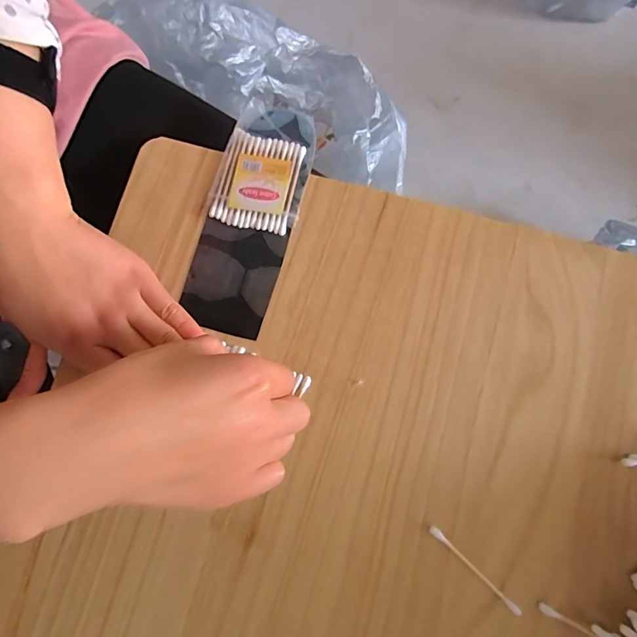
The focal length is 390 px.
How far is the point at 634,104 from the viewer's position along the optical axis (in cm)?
93.7

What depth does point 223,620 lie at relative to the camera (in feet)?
0.786

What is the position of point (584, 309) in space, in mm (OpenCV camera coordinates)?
(186, -6, 272)

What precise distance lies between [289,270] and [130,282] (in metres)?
0.104

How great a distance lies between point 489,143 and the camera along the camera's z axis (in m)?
0.819

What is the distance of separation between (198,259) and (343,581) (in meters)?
0.233

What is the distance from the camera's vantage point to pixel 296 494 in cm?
25.2

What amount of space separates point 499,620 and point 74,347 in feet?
1.022

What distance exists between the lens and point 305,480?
25.4 centimetres

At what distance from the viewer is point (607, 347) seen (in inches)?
10.53

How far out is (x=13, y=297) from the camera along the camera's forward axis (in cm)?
22.5

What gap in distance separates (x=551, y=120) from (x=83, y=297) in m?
1.027

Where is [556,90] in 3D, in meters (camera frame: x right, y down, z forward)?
(0.554, -0.531, 0.908)

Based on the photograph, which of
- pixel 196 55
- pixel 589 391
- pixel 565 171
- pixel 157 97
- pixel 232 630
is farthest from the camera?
pixel 565 171

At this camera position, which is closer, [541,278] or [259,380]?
[259,380]

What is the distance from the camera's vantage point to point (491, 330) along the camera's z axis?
27.0cm

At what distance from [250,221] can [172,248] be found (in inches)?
2.32

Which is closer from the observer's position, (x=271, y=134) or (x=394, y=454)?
(x=394, y=454)

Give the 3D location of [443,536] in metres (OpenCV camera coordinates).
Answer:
(0.079, 0.137, 0.245)

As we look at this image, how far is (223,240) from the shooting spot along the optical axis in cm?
28.1

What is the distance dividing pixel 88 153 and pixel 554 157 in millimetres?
908

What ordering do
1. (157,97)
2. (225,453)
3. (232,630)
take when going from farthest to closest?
(157,97)
(232,630)
(225,453)
